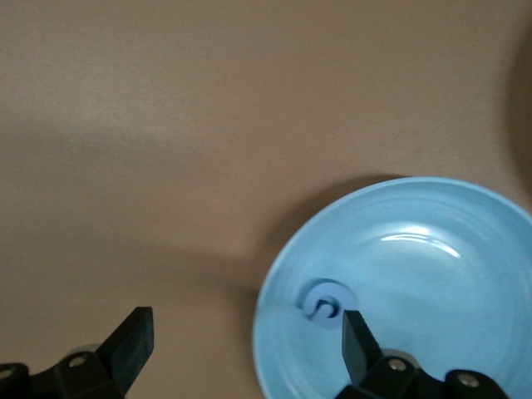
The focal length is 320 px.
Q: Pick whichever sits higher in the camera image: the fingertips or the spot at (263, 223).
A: The spot at (263, 223).
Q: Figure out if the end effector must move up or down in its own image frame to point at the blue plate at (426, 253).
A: Up.
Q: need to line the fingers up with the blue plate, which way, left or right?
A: Right.
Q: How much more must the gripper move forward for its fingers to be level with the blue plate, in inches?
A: 2.0 inches.
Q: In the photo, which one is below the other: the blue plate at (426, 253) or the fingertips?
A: The fingertips.
